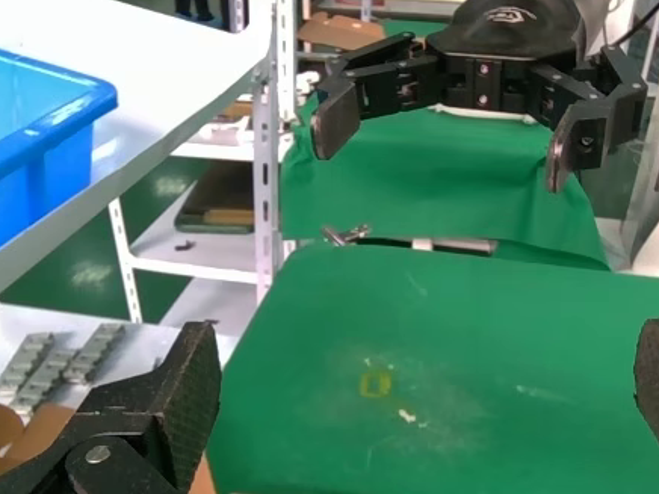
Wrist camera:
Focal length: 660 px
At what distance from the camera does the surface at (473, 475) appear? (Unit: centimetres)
Estimated at 56.8 cm.
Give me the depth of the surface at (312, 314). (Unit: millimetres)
Somewhere near 788 mm.
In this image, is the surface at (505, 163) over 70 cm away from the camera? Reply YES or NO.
YES
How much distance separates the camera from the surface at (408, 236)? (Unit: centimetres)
I'd say 141.1 cm.
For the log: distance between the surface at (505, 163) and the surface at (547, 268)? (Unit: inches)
Somewhere around 19.7 in.
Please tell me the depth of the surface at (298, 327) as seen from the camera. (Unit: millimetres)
About 763 mm from the camera.
